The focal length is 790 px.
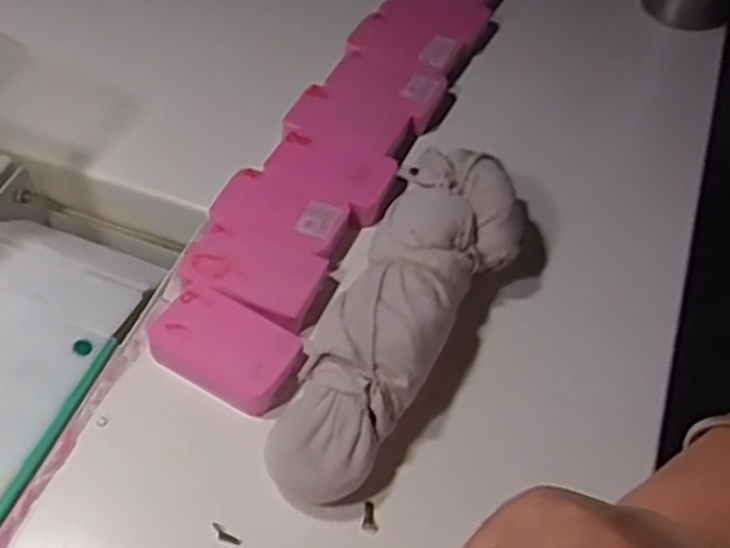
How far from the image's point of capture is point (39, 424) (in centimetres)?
35.5

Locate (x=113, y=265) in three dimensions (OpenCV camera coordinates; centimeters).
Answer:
(-14.3, -0.5, 43.1)

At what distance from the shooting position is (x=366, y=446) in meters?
0.35

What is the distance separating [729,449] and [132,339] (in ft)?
0.90

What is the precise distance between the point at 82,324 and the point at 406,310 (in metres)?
0.17

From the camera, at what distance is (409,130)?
510 mm

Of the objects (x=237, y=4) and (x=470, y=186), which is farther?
(x=237, y=4)

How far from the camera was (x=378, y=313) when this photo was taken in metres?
0.37

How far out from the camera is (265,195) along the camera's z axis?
1.486 ft

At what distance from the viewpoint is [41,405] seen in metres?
0.36

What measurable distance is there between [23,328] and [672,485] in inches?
11.94

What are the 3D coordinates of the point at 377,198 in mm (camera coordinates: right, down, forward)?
(4, -42, 466)

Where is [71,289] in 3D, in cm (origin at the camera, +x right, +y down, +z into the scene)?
(-15.9, 0.8, 40.8)

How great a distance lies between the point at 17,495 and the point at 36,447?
0.079 feet

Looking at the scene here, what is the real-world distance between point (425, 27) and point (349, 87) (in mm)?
96

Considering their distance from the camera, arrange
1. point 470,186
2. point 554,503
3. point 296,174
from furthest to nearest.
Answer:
1. point 296,174
2. point 470,186
3. point 554,503

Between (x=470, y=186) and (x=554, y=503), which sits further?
(x=470, y=186)

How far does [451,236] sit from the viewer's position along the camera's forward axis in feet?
1.33

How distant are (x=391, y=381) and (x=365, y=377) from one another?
0.01 meters

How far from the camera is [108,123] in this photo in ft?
1.73

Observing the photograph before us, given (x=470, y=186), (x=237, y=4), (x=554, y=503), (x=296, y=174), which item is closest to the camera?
(x=554, y=503)

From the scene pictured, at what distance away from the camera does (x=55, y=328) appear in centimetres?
38.7
